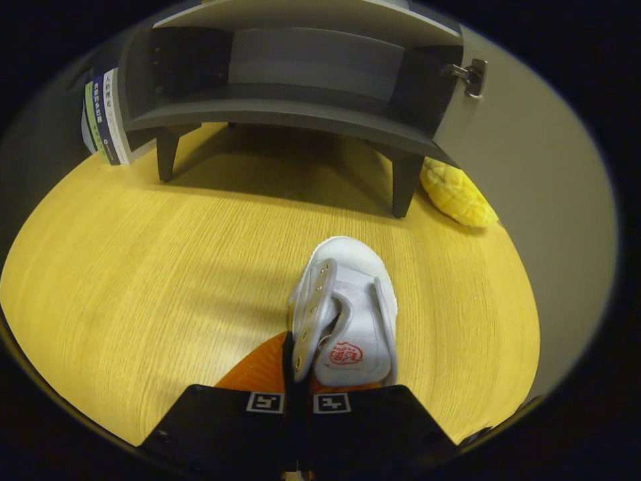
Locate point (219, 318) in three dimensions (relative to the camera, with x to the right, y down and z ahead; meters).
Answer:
(-0.086, 0.076, 0.162)

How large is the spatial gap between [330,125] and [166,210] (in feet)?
0.72

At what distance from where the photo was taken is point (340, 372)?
0.286 feet

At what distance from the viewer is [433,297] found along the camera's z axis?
21.0cm

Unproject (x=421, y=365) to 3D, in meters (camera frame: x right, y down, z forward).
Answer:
(0.101, 0.134, 0.161)

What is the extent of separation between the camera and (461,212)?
0.29 metres

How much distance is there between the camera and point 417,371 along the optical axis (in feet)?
0.51

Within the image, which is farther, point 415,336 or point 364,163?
point 364,163

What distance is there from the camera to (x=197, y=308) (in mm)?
163

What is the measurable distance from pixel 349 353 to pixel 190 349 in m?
0.14

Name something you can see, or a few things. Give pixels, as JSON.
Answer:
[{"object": "metal hinge", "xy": [473, 77]}]

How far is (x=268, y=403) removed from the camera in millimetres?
58

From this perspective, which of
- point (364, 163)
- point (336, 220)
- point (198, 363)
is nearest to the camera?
point (198, 363)

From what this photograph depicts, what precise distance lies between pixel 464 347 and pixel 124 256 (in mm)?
399

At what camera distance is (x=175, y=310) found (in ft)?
0.51

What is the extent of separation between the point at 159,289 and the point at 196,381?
0.347 feet

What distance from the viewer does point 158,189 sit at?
243 mm
